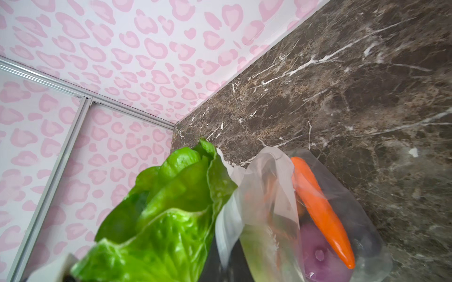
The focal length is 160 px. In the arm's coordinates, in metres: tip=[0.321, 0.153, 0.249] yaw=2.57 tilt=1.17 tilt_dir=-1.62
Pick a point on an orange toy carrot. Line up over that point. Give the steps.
Orange toy carrot: at (324, 216)
Where the gripper would land: (325, 227)
Error right in the picture ≈ 0.001 m
Error up in the picture ≈ 0.011 m
Picture right, in the arm's axes = (cos(yaw), sin(yaw)) = (cos(2.57), sin(2.57)) = (-0.841, 0.541)
Picture up, in the arm's axes = (-sin(yaw), cos(yaw)) = (-0.541, -0.841)
Move = error right · picture right + error up · picture up = 0.001 · (-0.841, 0.541) + 0.011 · (-0.541, -0.841) = (-0.007, -0.009) m
New position = tip + move = (0.321, 0.153) + (-0.007, -0.009) = (0.314, 0.144) m
Distance to move = √((-0.007)² + (-0.009)²) = 0.011 m
Lined up to begin with (within 0.02 m)? 0.011 < 0.02, so yes
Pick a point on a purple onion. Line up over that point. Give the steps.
Purple onion: at (325, 268)
Where the gripper would land: (325, 227)
Error right in the picture ≈ -0.014 m
Error up in the picture ≈ -0.041 m
Picture right, in the arm's axes = (cos(yaw), sin(yaw)) = (cos(2.57), sin(2.57)) = (-0.841, 0.541)
Picture up, in the arm's axes = (-sin(yaw), cos(yaw)) = (-0.541, -0.841)
Move = error right · picture right + error up · picture up = -0.014 · (-0.841, 0.541) + (-0.041) · (-0.541, -0.841) = (0.034, 0.027) m
New position = tip + move = (0.321, 0.153) + (0.034, 0.027) = (0.355, 0.180) m
Distance to move = √(0.034² + 0.027²) = 0.043 m
Lined up to begin with (within 0.02 m)? 0.043 ≥ 0.02, so no
